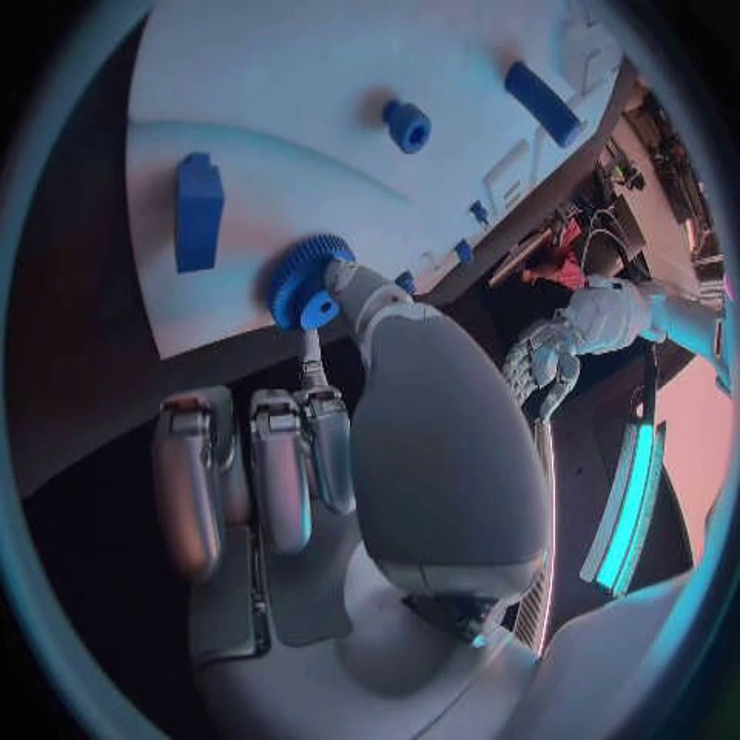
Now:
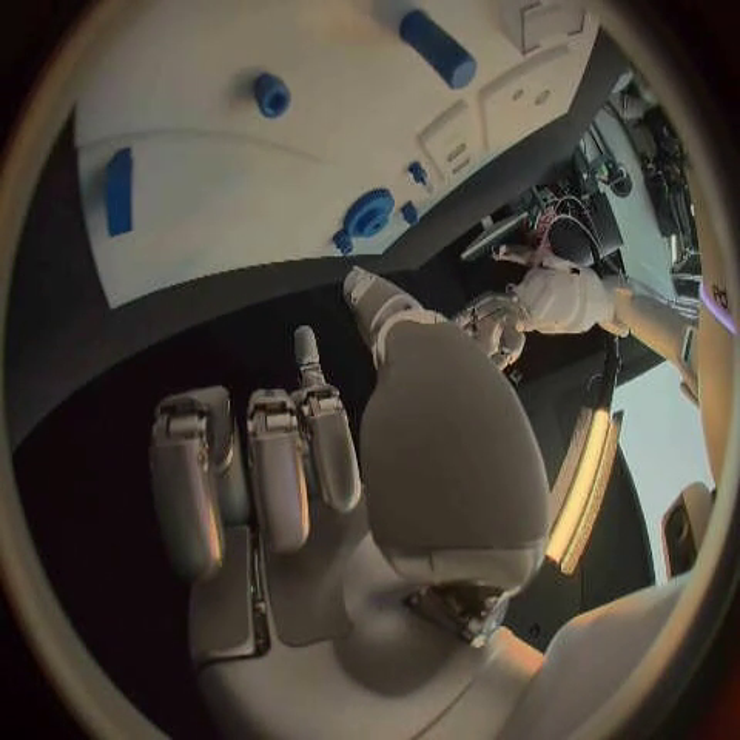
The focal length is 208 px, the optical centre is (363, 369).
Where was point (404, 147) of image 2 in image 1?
[472, 189]
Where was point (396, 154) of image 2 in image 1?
[463, 197]
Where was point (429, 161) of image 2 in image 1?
[489, 200]
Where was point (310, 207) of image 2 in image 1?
[386, 251]
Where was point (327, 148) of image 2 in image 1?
[415, 191]
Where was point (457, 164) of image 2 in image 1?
[510, 199]
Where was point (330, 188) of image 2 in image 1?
[407, 232]
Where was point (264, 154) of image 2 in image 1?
[361, 194]
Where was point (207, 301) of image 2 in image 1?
[269, 349]
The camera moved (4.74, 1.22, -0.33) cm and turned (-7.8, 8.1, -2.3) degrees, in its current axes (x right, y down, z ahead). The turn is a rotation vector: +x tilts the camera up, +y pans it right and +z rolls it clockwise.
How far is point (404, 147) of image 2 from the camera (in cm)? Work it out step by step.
In image 1: (472, 189)
Lens distortion: too large to triangulate
Estimated depth ≈ 14.2 cm
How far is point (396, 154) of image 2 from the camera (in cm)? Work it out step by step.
In image 1: (463, 197)
Lens distortion: too large to triangulate
Estimated depth ≈ 14.8 cm
